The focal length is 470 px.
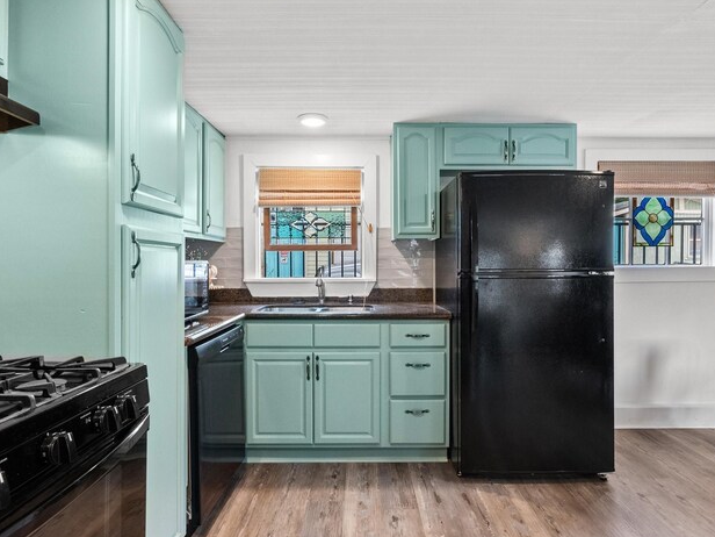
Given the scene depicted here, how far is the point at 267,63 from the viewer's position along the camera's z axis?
2.18 meters

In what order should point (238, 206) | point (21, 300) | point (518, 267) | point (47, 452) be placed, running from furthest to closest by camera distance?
point (238, 206) → point (518, 267) → point (21, 300) → point (47, 452)

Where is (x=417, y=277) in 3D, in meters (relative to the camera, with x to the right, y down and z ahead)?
(0.44, 0.07, 3.46)

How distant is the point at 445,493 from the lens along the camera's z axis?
2428mm

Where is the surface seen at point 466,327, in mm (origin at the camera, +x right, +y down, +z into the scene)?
(595, 322, 2558)

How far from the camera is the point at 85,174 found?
4.44ft

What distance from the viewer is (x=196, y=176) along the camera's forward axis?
285 centimetres

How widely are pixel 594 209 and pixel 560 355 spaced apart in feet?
2.67

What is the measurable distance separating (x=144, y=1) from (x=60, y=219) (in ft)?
2.47

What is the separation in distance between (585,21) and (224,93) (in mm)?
1768

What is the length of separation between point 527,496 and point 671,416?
176 cm

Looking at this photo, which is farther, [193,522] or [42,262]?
[193,522]

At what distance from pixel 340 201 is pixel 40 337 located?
7.61 ft

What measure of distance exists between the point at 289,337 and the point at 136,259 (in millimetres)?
1423

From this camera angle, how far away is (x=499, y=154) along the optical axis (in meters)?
3.07

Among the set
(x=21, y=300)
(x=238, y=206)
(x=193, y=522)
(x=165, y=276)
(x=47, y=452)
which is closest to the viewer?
(x=47, y=452)

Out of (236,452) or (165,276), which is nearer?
(165,276)

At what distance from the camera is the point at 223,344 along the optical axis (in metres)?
2.31

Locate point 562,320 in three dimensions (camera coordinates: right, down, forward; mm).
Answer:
(1115, 281, 2535)

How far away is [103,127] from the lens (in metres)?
1.35

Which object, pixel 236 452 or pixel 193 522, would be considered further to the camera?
pixel 236 452

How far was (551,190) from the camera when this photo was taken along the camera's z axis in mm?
2523

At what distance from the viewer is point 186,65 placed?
87.0 inches
